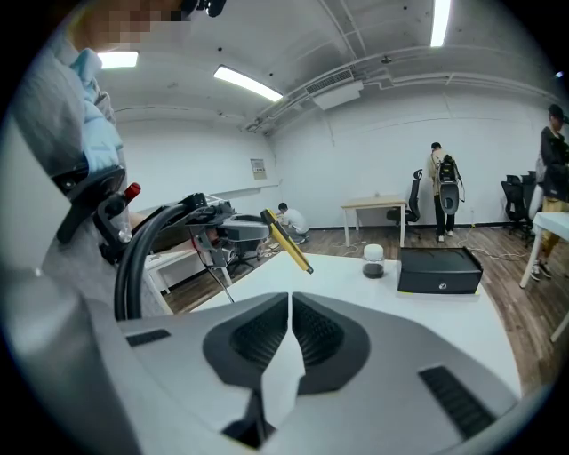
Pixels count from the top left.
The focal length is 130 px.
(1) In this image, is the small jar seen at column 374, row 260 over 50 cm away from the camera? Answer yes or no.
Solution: No.
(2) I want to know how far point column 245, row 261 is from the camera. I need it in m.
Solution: 2.175 m.
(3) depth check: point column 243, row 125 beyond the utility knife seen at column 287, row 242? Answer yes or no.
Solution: Yes.
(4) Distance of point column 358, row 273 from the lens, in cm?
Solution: 45.8 cm.
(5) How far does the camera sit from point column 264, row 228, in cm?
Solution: 22.2 cm.
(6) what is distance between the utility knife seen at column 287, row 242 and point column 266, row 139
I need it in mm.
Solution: 4051 mm.
